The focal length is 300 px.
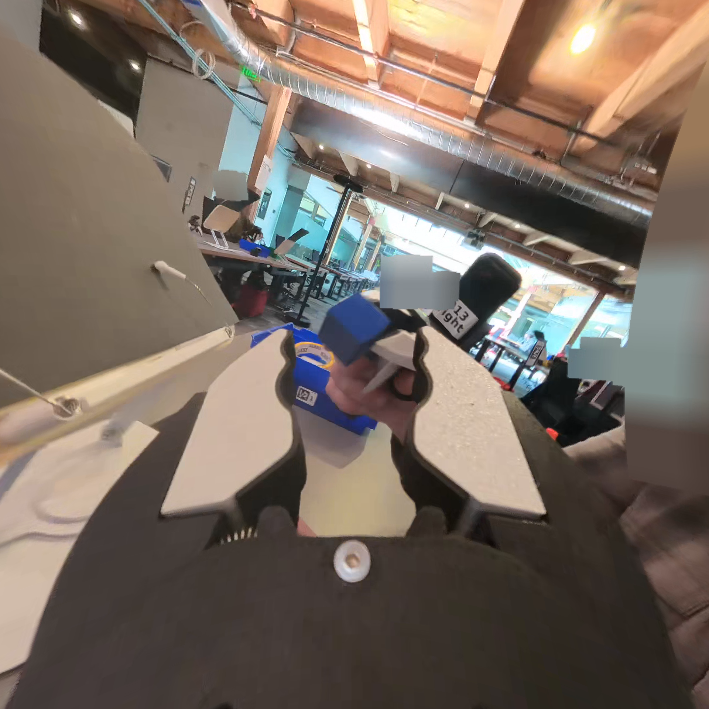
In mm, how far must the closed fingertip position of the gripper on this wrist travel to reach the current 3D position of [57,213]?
238

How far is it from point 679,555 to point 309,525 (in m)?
0.369

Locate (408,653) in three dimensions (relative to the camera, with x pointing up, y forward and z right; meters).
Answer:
(-0.040, 0.040, 0.007)

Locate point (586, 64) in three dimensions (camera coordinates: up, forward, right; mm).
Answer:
(2637, 2704, 2110)

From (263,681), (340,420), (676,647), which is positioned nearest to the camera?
(263,681)

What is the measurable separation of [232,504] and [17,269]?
216 mm

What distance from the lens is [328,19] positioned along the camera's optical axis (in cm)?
341.9

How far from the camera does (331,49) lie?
3626 mm

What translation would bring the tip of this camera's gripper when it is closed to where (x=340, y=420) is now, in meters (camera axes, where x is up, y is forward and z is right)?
(-0.142, 0.448, -0.029)

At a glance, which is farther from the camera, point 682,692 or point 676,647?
point 676,647

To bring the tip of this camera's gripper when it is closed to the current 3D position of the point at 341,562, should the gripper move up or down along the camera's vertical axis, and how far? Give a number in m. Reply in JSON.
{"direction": "down", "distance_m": 0.045}

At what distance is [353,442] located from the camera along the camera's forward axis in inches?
22.06

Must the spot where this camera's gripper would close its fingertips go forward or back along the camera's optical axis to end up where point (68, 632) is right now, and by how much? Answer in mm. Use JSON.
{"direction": "back", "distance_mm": 98}

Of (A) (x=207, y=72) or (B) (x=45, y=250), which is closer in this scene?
(B) (x=45, y=250)

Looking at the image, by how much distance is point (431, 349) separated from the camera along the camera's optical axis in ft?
0.358

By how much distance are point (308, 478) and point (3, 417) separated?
13.35 inches

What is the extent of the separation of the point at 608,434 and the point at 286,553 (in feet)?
1.635

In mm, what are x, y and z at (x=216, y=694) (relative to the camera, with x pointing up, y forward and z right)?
(-42, 37, -17)

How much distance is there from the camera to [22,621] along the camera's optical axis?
0.651 ft

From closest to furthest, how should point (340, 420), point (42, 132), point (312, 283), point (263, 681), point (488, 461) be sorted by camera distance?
point (263, 681) → point (488, 461) → point (42, 132) → point (340, 420) → point (312, 283)

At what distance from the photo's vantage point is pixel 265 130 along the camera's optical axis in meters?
4.006

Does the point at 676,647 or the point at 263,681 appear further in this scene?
the point at 676,647

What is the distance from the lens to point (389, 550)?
5.0 cm

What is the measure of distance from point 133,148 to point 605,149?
4.746 m

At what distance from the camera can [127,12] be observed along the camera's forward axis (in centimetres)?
394.4

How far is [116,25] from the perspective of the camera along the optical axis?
4830mm

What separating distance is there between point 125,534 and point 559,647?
0.239ft
